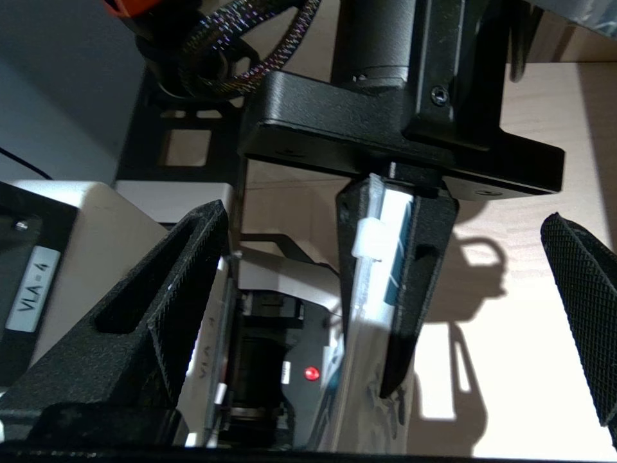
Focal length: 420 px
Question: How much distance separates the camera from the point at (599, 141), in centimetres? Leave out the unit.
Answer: 33.8

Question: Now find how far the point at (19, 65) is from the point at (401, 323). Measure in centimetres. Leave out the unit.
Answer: 96.5

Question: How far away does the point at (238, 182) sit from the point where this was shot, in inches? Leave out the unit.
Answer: 20.0

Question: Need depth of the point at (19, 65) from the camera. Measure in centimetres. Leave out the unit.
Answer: 83.9

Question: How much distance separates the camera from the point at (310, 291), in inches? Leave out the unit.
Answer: 35.1

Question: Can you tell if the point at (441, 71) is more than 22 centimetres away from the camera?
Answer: no

